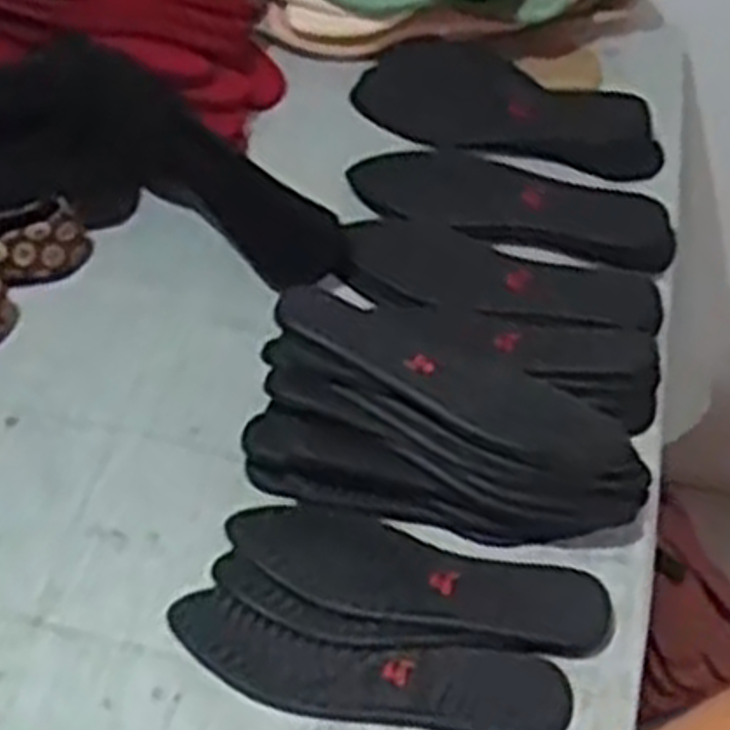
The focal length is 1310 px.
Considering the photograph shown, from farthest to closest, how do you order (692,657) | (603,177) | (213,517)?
(692,657) > (603,177) > (213,517)

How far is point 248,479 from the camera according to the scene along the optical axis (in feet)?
2.85

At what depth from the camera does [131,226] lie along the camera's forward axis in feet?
3.31

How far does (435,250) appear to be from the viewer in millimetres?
977

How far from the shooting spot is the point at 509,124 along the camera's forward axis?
3.513 feet

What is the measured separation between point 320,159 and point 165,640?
0.42 m

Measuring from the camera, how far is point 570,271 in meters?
0.96

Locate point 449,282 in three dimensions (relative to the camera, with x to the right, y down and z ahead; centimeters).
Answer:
(6.2, -6.1, 95.2)

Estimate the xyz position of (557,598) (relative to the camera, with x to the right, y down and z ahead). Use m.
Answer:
(0.118, 0.143, 0.804)

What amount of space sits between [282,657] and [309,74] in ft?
1.68

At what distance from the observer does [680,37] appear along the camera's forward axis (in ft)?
4.00

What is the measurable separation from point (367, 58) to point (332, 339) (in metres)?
0.35

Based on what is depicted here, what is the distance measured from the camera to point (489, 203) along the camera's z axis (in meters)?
0.99

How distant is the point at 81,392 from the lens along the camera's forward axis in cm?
91.3

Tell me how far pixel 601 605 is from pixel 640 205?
31.7 centimetres

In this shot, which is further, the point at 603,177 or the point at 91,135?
the point at 603,177

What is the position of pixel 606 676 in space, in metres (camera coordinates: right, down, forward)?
(0.144, 0.186, 0.783)

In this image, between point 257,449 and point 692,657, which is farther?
point 692,657

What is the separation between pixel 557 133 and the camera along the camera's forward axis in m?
1.07

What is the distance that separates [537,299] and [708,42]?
0.47 meters

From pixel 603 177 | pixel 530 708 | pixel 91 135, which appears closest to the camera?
pixel 530 708

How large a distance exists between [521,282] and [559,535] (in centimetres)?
20.6
